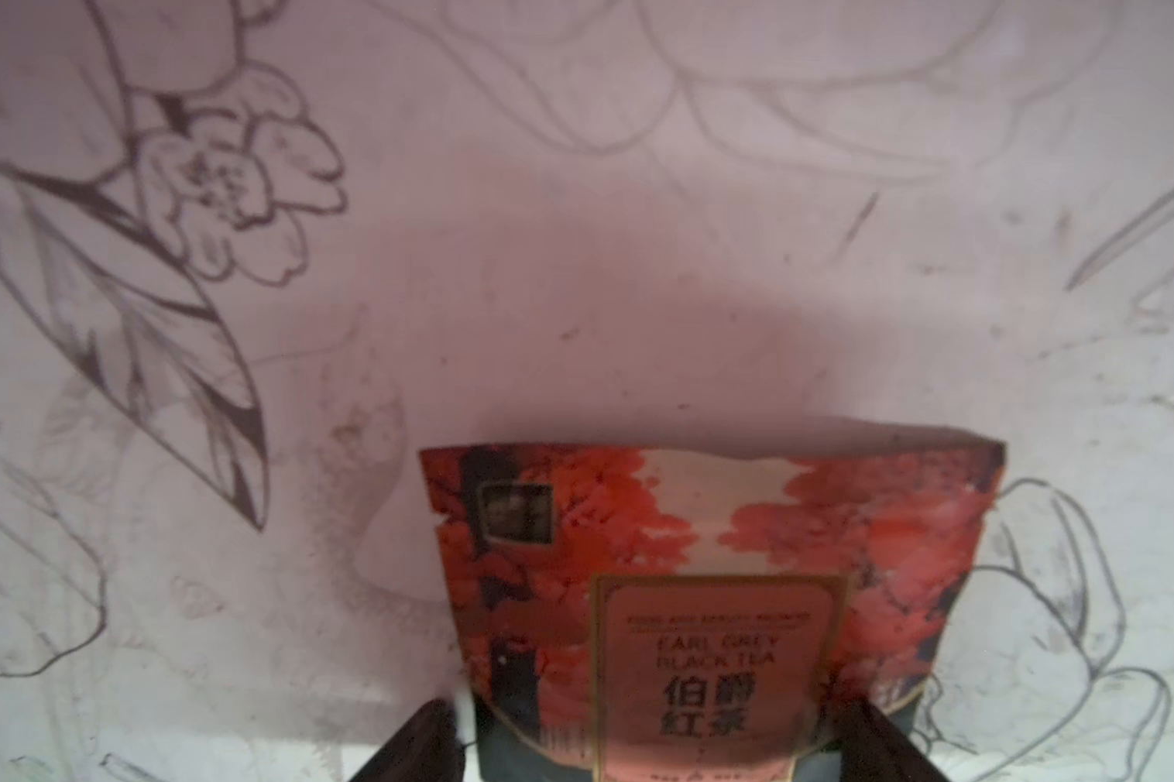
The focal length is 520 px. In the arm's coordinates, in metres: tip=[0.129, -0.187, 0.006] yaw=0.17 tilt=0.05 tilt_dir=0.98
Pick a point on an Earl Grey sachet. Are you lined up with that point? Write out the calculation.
Earl Grey sachet: at (708, 626)
Spot straight below the gripper: (654, 730)
Offset right in the image ≈ 0.008 m
Offset up in the image ≈ 0.028 m
Image right, in the arm's axes = (cos(yaw), sin(yaw)) = (cos(0.17), sin(0.17)) = (0.986, 0.169)
Image up, in the arm's axes = (-sin(yaw), cos(yaw)) = (-0.169, 0.986)
Move = offset right × image right + offset up × image up = 0.008 × (0.986, 0.169) + 0.028 × (-0.169, 0.986) = (0.003, 0.029) m
New position = tip + move = (0.129, -0.187) + (0.003, 0.029) = (0.132, -0.158) m
Distance to move = √(0.003² + 0.029²) = 0.029 m
Lined up (within 0.02 m)? 0.029 ≥ 0.02, so no
